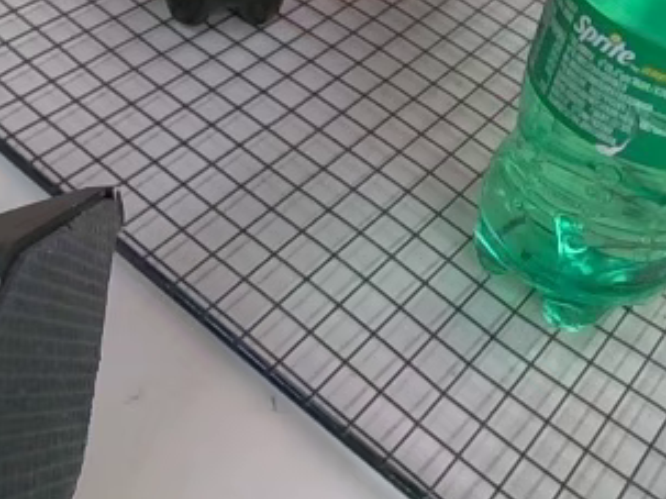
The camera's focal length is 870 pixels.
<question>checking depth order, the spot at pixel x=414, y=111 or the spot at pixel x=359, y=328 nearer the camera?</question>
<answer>The spot at pixel x=359, y=328.</answer>
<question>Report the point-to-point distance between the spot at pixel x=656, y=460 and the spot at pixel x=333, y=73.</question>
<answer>About 6.8 in.</answer>
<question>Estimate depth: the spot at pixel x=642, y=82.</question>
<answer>About 7.4 in.</answer>
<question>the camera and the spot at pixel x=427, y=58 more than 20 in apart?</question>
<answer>No.</answer>
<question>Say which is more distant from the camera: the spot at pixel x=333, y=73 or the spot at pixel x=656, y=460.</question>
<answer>The spot at pixel x=333, y=73.</answer>
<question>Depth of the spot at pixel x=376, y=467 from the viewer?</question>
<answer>About 9.2 in.</answer>
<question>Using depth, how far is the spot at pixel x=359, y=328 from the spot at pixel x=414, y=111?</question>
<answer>About 3.9 in.</answer>
